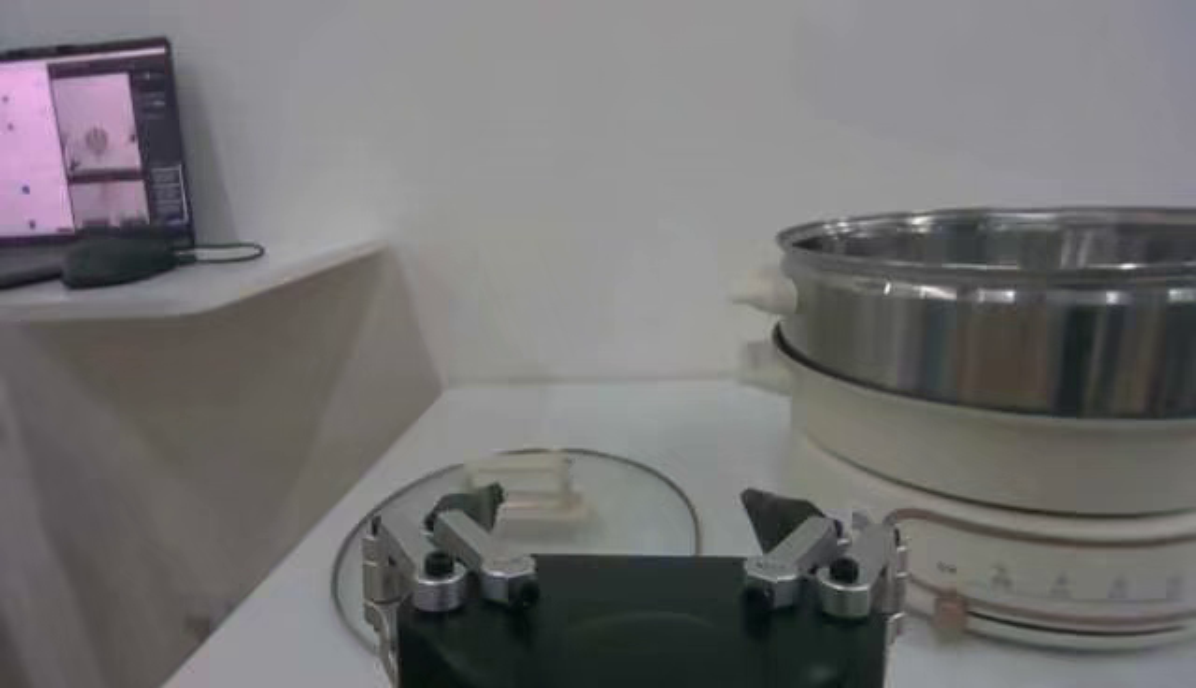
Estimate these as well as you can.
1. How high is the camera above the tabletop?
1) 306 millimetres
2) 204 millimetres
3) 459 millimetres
1
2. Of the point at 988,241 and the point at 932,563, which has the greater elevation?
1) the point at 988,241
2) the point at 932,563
1
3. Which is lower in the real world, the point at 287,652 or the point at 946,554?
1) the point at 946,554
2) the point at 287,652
2
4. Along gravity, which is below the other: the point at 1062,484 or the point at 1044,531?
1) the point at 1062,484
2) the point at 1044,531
2
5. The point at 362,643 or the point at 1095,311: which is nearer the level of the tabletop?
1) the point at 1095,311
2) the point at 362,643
2
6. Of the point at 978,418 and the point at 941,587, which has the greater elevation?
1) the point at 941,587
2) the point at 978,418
2
